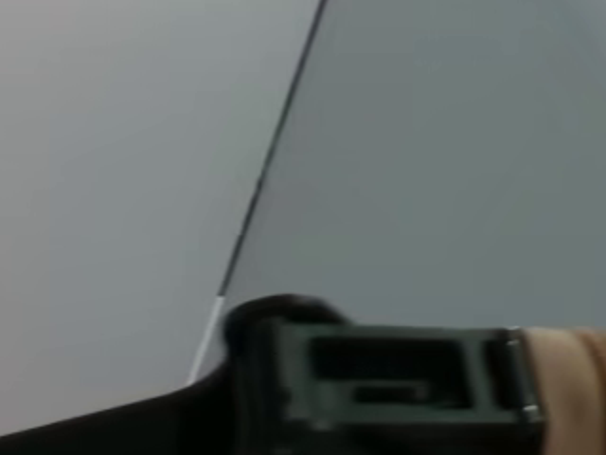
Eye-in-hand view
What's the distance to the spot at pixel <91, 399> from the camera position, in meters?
0.853
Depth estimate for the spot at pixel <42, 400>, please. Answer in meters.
0.826
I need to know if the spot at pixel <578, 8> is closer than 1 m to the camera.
Yes.
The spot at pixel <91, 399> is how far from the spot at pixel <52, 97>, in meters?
0.218
